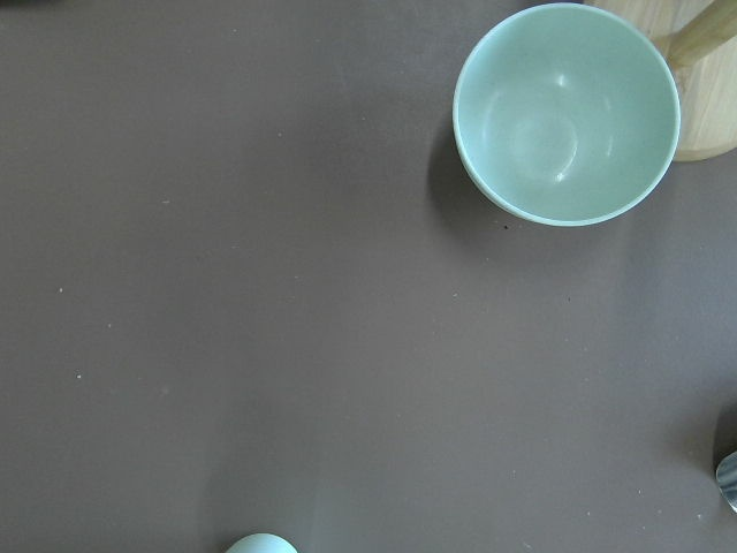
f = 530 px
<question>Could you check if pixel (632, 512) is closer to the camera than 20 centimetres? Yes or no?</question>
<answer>No.</answer>
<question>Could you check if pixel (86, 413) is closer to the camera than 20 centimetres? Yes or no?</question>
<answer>No.</answer>
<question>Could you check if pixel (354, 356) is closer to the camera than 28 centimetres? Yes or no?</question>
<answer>No.</answer>
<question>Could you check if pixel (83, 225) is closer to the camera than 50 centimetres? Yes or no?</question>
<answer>Yes.</answer>
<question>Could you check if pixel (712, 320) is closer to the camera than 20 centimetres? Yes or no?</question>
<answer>No.</answer>
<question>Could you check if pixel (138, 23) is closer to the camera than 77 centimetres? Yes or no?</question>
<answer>Yes.</answer>
